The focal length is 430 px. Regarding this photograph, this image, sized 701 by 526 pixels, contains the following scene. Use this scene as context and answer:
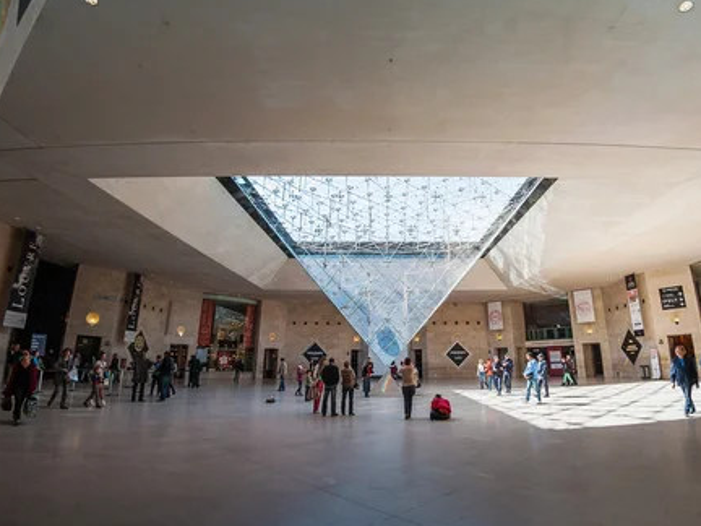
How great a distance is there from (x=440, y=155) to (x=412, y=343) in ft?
91.2

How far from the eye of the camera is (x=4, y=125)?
9049mm

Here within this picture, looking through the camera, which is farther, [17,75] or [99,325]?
[99,325]

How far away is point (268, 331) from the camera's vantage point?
33679 millimetres

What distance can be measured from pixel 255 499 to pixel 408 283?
52.1 ft

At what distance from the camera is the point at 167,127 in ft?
28.4

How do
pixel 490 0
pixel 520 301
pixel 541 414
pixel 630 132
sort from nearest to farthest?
pixel 490 0 < pixel 630 132 < pixel 541 414 < pixel 520 301

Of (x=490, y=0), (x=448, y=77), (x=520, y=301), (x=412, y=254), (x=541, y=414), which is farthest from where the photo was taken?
(x=520, y=301)

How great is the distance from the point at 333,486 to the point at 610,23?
658cm

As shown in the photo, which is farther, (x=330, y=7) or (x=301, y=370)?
(x=301, y=370)

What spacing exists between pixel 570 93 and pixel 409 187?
11.2 m

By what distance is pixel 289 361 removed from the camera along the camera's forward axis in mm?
34663

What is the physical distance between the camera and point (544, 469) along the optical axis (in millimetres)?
4848

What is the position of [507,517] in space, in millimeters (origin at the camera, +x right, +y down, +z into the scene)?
(1255, 2012, 3402)

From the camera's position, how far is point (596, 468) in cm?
482

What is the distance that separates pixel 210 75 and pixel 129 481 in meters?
5.62

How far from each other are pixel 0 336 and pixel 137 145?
45.9 ft

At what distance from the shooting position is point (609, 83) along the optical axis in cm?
654

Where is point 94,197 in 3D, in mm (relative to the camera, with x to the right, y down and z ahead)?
(-7501, -1979, 13569)

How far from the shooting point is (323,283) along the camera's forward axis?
63.1ft

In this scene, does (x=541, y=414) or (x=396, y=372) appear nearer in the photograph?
(x=541, y=414)

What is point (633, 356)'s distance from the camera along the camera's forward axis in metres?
24.6

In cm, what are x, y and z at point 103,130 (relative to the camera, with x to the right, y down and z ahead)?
(-482, -262, 893)
